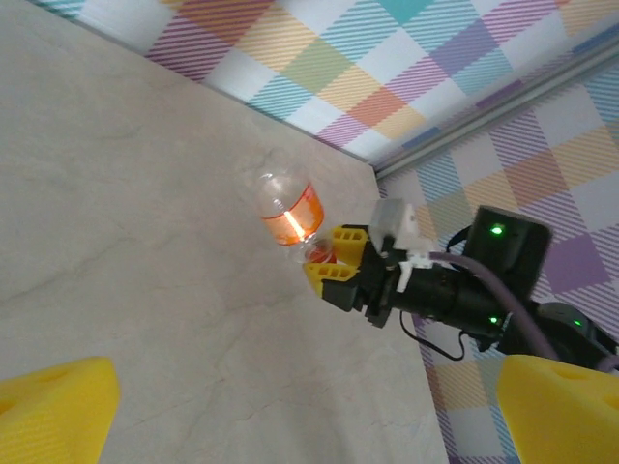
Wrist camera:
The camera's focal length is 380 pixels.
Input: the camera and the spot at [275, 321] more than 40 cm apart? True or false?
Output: True.
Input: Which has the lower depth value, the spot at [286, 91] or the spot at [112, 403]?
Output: The spot at [112, 403].
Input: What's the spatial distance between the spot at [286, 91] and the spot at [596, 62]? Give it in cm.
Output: Roughly 55 cm.
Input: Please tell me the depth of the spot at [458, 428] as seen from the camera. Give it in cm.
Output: Roughly 76 cm.
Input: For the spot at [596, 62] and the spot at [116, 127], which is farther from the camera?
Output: The spot at [596, 62].
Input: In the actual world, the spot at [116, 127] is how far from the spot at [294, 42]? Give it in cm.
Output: Roughly 28 cm.
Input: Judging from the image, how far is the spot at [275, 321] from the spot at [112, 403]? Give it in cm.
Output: Roughly 43 cm.
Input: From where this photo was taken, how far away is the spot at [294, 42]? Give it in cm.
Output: Roughly 55 cm.
